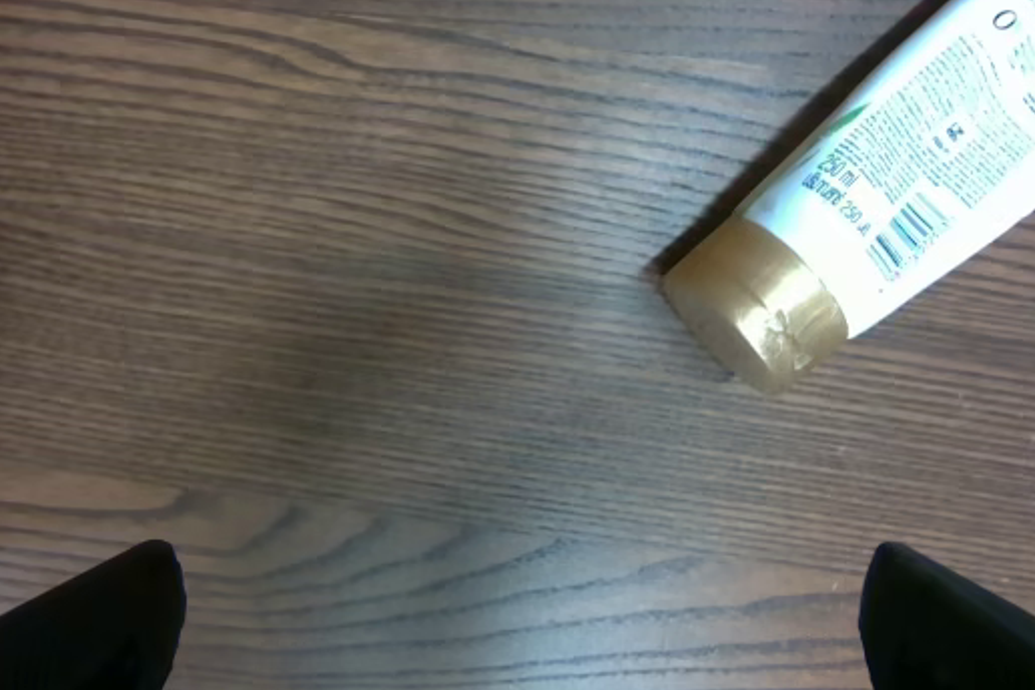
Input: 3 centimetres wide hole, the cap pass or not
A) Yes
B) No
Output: B
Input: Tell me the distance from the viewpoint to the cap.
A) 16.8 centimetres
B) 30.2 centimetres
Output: A
